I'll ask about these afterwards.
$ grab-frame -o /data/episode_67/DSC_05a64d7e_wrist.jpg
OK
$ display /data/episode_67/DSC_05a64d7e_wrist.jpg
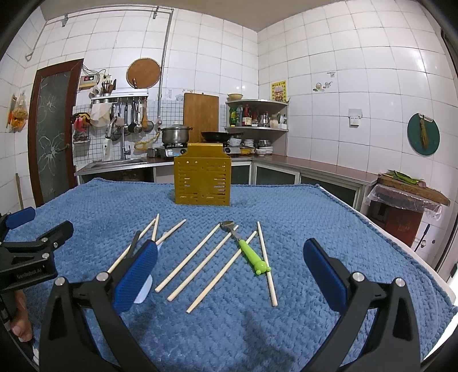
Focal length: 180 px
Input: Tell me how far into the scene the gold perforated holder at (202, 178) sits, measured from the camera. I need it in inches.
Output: Depth: 18.0 in.
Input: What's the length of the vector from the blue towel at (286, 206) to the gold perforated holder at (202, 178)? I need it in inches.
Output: Around 9.7 in.
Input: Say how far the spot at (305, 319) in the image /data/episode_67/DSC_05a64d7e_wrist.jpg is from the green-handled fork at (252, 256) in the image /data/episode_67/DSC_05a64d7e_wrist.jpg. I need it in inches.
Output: Approximately 5.0 in.
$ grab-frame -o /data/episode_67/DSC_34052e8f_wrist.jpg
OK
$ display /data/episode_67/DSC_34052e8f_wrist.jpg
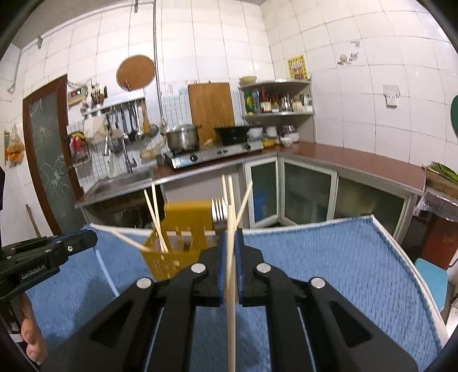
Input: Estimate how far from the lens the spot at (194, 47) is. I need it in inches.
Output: Around 51.5 in.
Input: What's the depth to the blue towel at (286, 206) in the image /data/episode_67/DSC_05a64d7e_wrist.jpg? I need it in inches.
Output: Roughly 19.2 in from the viewpoint.
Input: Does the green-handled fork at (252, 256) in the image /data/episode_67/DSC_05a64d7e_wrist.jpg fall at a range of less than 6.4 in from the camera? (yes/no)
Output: no
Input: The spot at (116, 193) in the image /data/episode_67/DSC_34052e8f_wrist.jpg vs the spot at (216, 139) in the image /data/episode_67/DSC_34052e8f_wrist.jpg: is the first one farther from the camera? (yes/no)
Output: no
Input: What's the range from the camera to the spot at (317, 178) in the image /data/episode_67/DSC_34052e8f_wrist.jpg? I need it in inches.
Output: It's 41.7 in away.
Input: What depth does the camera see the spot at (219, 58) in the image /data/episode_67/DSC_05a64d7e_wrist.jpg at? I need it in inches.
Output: Approximately 69.7 in.
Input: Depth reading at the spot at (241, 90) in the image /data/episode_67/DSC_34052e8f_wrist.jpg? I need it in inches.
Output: Approximately 65.4 in.
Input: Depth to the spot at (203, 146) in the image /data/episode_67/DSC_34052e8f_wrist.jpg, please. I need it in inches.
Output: Maybe 58.4 in.
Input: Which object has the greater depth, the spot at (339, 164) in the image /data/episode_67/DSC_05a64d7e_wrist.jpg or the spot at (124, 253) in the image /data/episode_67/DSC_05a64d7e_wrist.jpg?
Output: The spot at (339, 164) in the image /data/episode_67/DSC_05a64d7e_wrist.jpg is farther.
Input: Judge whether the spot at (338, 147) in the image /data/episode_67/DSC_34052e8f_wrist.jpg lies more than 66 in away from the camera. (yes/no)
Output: no
